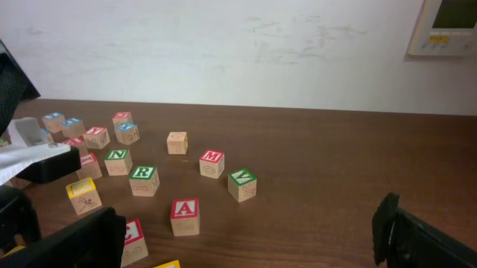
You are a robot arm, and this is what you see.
- gripper tip distance to the cube at (x=242, y=179) (inches): 9.3
- the block at (x=82, y=190) distance from fingertips (inches): 11.5
